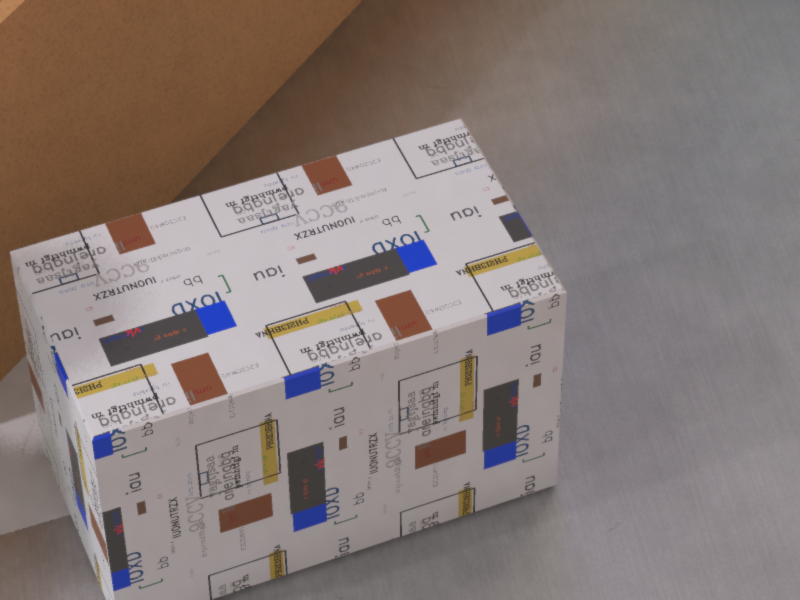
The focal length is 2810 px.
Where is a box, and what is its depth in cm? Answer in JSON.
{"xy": [294, 366], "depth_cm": 69.3}
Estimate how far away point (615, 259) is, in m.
0.826
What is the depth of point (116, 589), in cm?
72.5
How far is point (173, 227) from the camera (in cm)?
72.5
